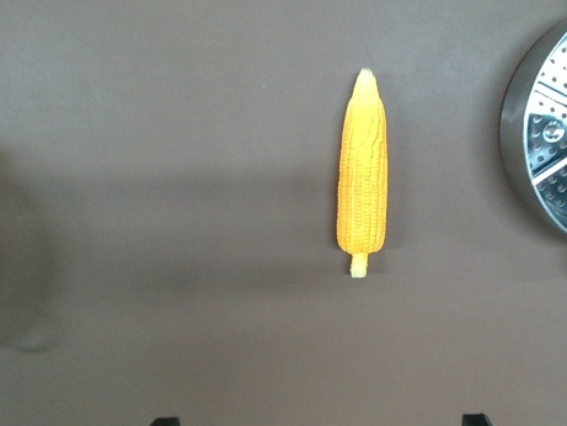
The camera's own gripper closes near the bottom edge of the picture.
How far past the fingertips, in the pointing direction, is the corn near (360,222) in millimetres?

about 323 mm

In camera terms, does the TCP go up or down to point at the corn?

up

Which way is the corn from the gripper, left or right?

right

